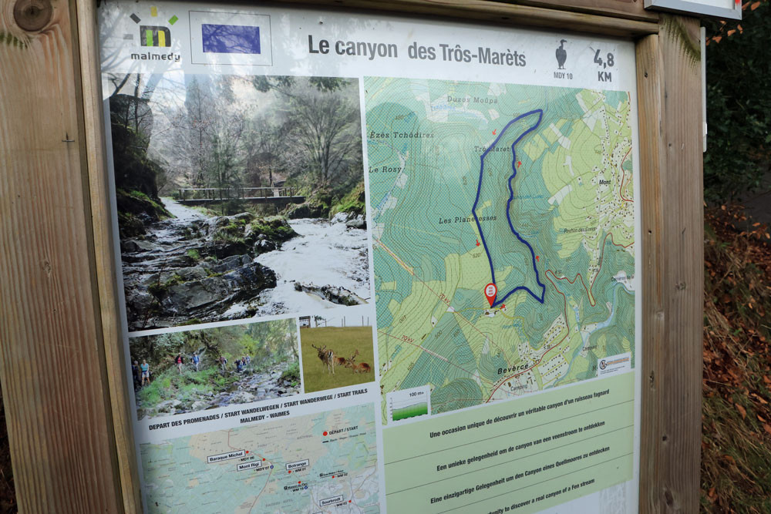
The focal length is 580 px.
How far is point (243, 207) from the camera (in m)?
0.787
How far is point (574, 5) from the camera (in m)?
0.914
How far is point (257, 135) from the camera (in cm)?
79.4
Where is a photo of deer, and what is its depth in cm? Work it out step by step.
Location: (337, 352)
Edge pixels: (303, 381), (371, 325)
Size in the image = √((371 − 303)² + (381 − 325)²) = 88 px
Physical size ≈ 12.5 cm
Depth = focal length × physical size / size in the image = 580 × 12.5 / 88 = 82.4 cm
